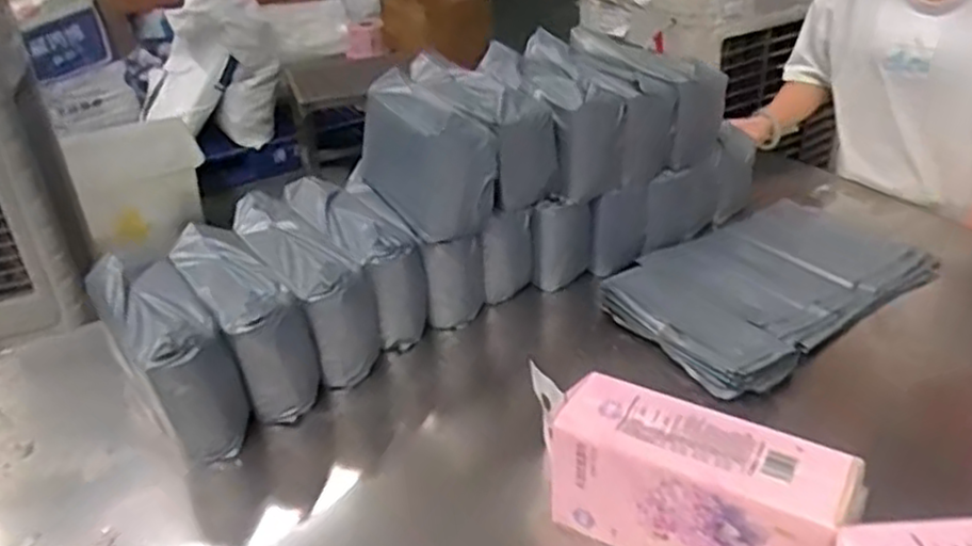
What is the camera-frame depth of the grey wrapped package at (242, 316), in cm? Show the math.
Edges: (192, 223), (299, 418)
Real size across the view ~ 26.9 cm
Size in the image = sqrt((299 - 192)**2 + (418 - 223)**2) = 222 px
Focal length ~ 780 px
Depth = focal length * real size / size in the image = 780 * 26.9 / 222 = 94.5 cm
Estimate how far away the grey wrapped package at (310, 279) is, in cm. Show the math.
Edges: (252, 190), (365, 378)
Real size across the view ~ 28.3 cm
Size in the image = sqrt((365 - 252)**2 + (378 - 190)**2) = 219 px
Depth = focal length * real size / size in the image = 780 * 28.3 / 219 = 100.8 cm
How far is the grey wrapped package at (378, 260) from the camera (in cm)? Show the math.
Edges: (306, 176), (417, 342)
Real size across the view ~ 27.1 cm
Size in the image = sqrt((417 - 306)**2 + (342 - 176)**2) = 200 px
Depth = focal length * real size / size in the image = 780 * 27.1 / 200 = 105.7 cm
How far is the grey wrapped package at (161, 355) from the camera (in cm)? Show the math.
Edges: (105, 254), (234, 455)
Real size across the view ~ 26.9 cm
Size in the image = sqrt((234 - 105)**2 + (455 - 254)**2) = 239 px
Depth = focal length * real size / size in the image = 780 * 26.9 / 239 = 87.8 cm
